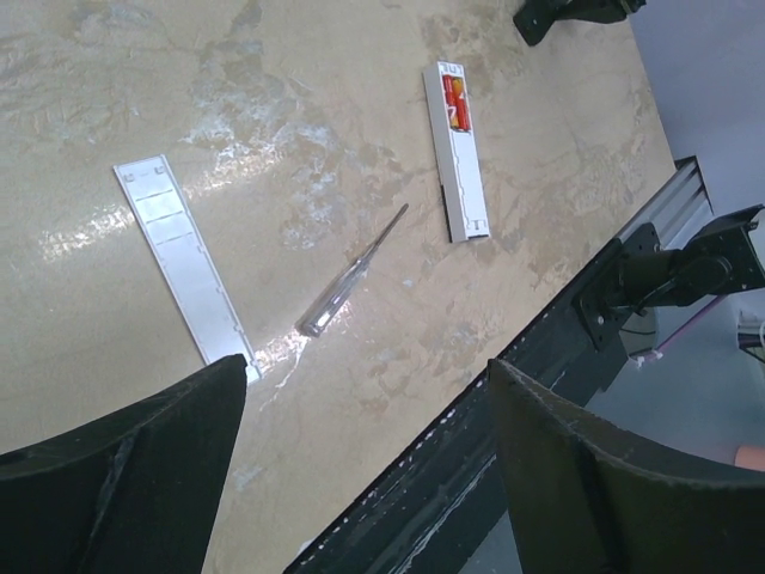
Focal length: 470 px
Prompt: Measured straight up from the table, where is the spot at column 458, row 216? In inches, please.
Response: 0.6in

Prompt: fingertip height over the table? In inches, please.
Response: 6.7in

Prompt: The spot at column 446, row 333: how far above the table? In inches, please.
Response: 0.0in

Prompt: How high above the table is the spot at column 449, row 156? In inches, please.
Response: 0.7in

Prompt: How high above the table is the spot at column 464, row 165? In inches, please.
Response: 0.9in

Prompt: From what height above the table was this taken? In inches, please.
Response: 11.8in

